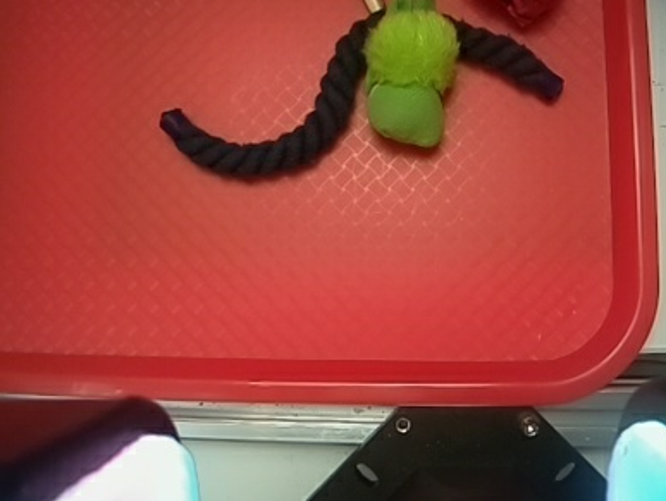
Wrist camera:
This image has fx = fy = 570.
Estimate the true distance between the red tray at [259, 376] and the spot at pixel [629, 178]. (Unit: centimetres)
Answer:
20.8 cm
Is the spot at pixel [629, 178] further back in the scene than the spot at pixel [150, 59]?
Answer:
No
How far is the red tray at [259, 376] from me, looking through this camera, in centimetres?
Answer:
28.7 cm
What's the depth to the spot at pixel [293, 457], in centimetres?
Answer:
29.2 cm
